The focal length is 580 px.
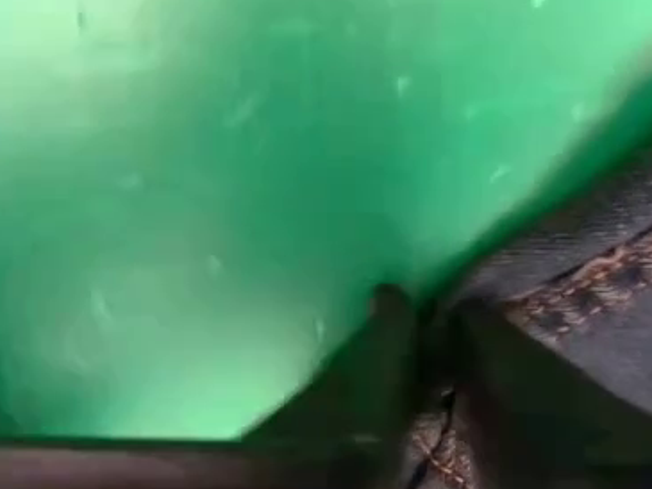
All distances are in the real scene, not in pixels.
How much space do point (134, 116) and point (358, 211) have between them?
3.7 centimetres

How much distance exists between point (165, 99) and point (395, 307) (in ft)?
0.164

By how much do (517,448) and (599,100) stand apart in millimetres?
57

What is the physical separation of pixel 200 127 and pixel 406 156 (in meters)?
0.032

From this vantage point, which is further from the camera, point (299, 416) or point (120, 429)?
point (120, 429)

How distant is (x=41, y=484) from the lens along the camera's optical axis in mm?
38

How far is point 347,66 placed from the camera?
8.4 cm

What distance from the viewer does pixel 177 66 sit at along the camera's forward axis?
0.272 ft

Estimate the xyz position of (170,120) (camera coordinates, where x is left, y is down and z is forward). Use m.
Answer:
(0.023, -0.018, 0.086)

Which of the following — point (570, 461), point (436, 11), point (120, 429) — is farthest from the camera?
point (120, 429)

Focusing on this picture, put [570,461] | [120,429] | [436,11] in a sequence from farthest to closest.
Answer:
1. [120,429]
2. [436,11]
3. [570,461]

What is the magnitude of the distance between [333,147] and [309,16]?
0.019m

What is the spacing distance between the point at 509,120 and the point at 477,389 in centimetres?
4.2

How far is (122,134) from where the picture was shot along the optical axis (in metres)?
0.087

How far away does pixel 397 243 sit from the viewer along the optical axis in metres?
0.097

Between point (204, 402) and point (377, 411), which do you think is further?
point (204, 402)

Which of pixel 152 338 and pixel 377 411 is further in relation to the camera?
pixel 152 338

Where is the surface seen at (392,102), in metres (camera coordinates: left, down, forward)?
(-0.010, -0.022, 0.087)

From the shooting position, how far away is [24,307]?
0.100m

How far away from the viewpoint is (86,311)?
0.329 ft

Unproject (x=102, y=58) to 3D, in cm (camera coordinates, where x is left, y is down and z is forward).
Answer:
(3.1, -2.6, 8.2)

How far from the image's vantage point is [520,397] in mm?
68

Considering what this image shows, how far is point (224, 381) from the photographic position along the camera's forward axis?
107 millimetres
